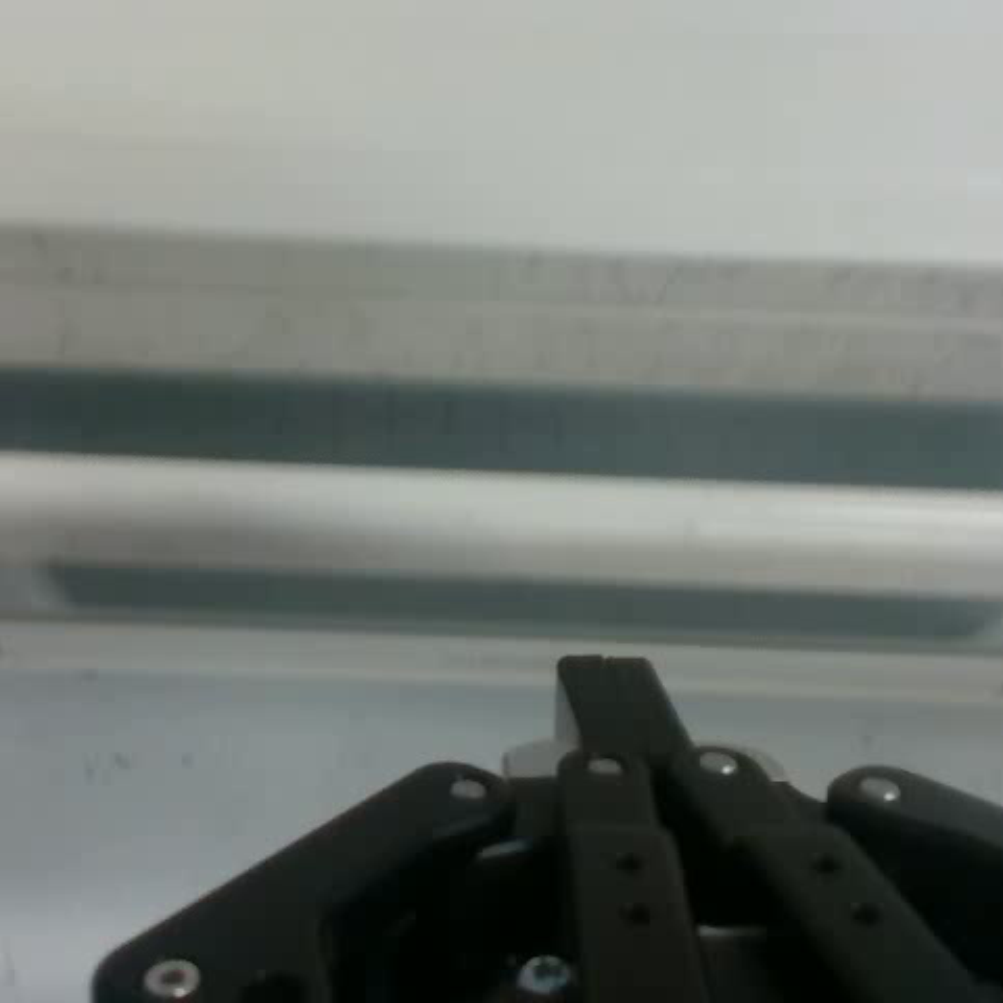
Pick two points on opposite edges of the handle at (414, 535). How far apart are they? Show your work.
Actual size ≈ 2.1 cm
Opposite edges: (413, 575), (417, 471)
Size in pixels = √((417 - 413)² + (575 - 471)²) = 104 px
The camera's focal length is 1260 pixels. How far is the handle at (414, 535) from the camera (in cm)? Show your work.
Distance from the camera = focal length × actual size / size in pixels = 1260 × 2.1 / 104 = 25.4 cm
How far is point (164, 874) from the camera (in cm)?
49.6
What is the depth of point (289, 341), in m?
0.28
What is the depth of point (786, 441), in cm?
31.6
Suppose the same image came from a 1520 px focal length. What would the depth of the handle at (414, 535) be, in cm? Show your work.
Distance from the camera = focal length × actual size / size in pixels = 1520 × 2.1 / 104 = 30.7 cm
